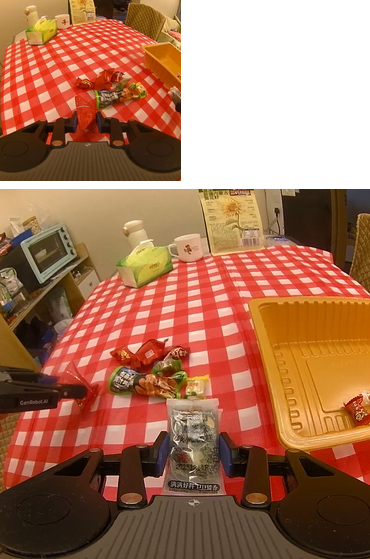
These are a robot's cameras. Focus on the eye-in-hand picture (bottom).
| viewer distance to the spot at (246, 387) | 10.2 in. |
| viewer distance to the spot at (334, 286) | 15.0 in. |
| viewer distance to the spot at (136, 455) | 3.4 in. |
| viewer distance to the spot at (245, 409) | 9.4 in. |
